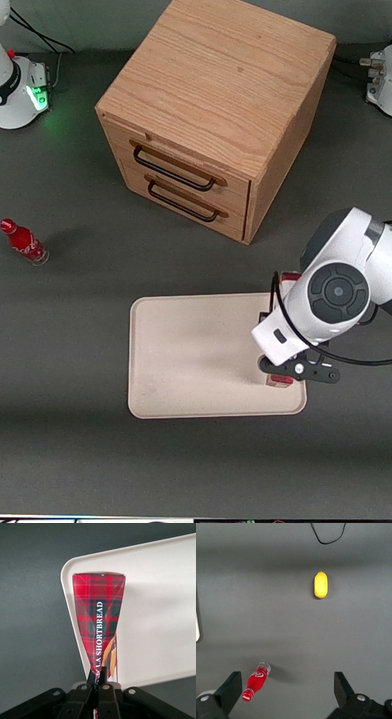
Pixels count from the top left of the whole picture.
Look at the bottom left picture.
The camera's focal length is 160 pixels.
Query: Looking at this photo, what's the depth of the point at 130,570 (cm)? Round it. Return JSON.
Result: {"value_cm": 28}
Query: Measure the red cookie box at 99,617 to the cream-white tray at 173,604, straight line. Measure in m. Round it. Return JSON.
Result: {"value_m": 0.23}
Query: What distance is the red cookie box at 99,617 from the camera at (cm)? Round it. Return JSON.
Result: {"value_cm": 12}
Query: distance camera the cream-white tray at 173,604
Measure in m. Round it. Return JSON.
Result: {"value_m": 0.29}
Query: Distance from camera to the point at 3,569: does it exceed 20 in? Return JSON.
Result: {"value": false}
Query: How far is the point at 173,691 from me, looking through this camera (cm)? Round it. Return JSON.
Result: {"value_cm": 33}
